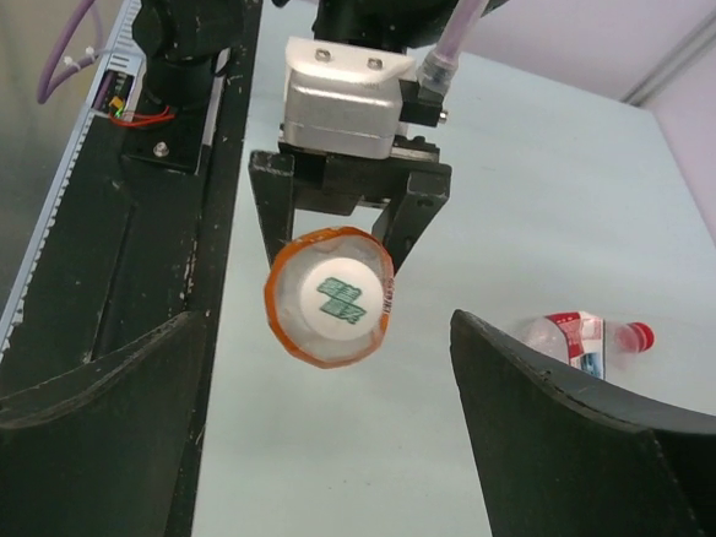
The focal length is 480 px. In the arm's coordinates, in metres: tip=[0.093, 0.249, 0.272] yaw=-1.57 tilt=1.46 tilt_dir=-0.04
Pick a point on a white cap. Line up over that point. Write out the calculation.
White cap: pixel (341, 293)
Going straight down, the gripper lands at: (218, 466)
Error right in the picture ≈ 0.010 m
Error up in the picture ≈ 0.018 m
Picture right, in the arm's axes = (cos(yaw), sin(yaw)) = (cos(-1.57), sin(-1.57)) = (0.001, -1.000)
Picture up, in the arm's axes = (-sin(yaw), cos(yaw)) = (1.000, 0.001)
Move = error right × picture right + error up × picture up = 0.010 × (0.001, -1.000) + 0.018 × (1.000, 0.001) = (0.018, -0.010) m
New position = tip + move = (0.093, 0.249) + (0.018, -0.010) = (0.111, 0.239) m
Distance to move = √(0.018² + (-0.010)²) = 0.021 m
Lined up before the move (within 0.02 m)? 0.021 ≥ 0.02, so no
